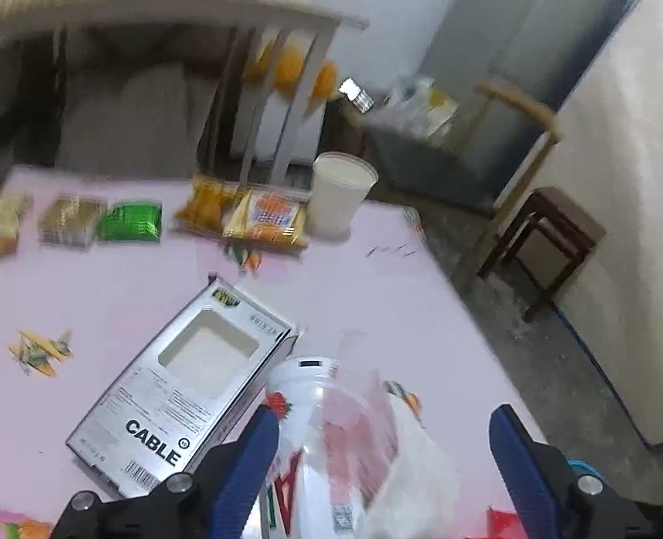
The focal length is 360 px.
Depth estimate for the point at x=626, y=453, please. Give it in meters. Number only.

0.868

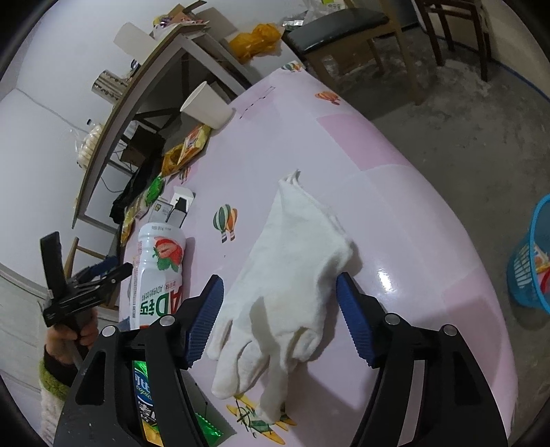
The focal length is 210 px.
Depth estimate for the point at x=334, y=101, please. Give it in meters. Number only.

0.222

